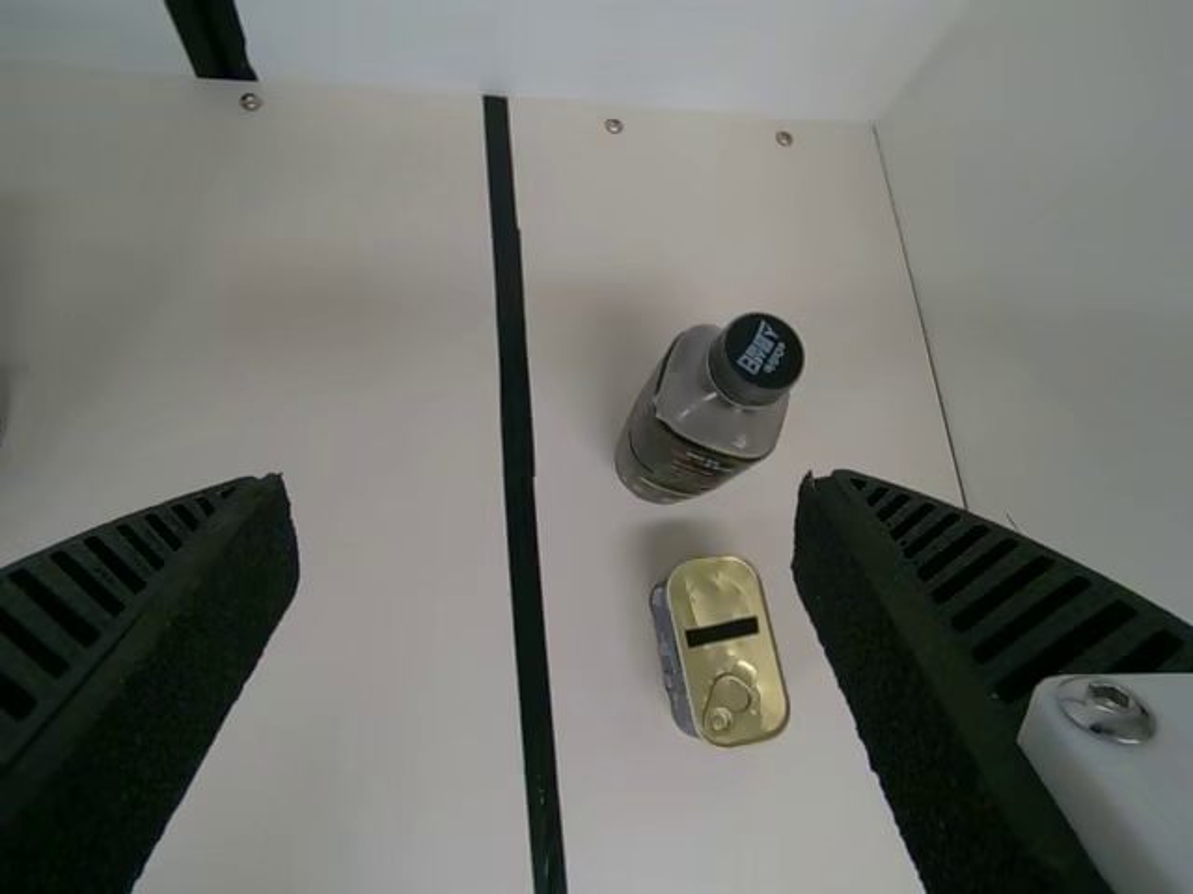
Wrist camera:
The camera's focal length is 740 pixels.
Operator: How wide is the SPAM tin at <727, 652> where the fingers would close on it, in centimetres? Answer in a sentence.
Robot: The real width of the SPAM tin at <727, 652> is roughly 6.5 centimetres.
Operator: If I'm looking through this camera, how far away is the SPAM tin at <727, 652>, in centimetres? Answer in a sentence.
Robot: The z-distance from the camera to the SPAM tin at <727, 652> is 40.0 centimetres.
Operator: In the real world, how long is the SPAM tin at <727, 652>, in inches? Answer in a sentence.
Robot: Taking its longest dimension, the SPAM tin at <727, 652> measures about 3.9 inches.
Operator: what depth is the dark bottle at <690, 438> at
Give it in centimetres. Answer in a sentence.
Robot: The camera sees the dark bottle at <690, 438> at a depth of 35.6 centimetres.
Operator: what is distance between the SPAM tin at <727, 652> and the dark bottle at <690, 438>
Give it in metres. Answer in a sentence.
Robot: As the crow flies, the SPAM tin at <727, 652> to the dark bottle at <690, 438> is 0.128 metres.
